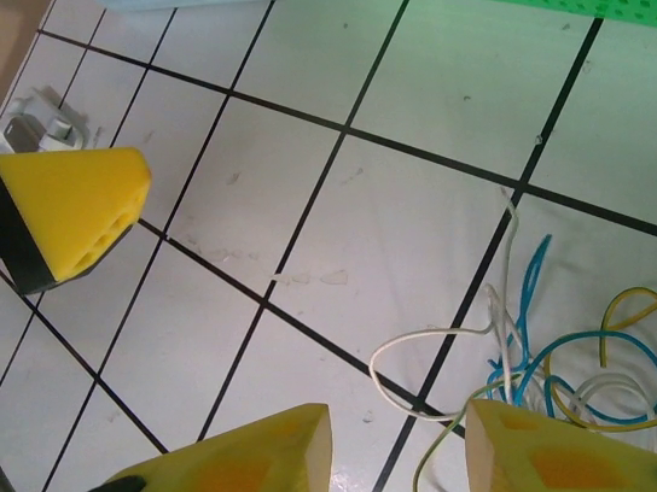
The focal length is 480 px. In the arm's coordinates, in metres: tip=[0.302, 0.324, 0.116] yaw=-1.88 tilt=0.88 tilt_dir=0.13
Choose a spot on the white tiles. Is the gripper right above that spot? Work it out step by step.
White tiles: at (303, 101)
Spot straight below the gripper: (520, 414)
Gap right in the picture ≈ -0.102 m
Gap up in the picture ≈ 0.167 m
Picture right, in the arm's axes = (cos(yaw), sin(yaw)) = (cos(-1.88), sin(-1.88)) = (-0.304, -0.953)
Picture up, in the arm's axes = (-sin(yaw), cos(yaw)) = (0.953, -0.304)
Move = gap right × picture right + gap up × picture up = -0.102 × (-0.304, -0.953) + 0.167 × (0.953, -0.304) = (0.190, 0.046) m
Target = tip + move = (0.302, 0.324) + (0.190, 0.046) = (0.492, 0.370) m
Distance to move = √(0.190² + 0.046²) = 0.195 m
Lined up (within 0.02 m)? 0.195 ≥ 0.02, so no
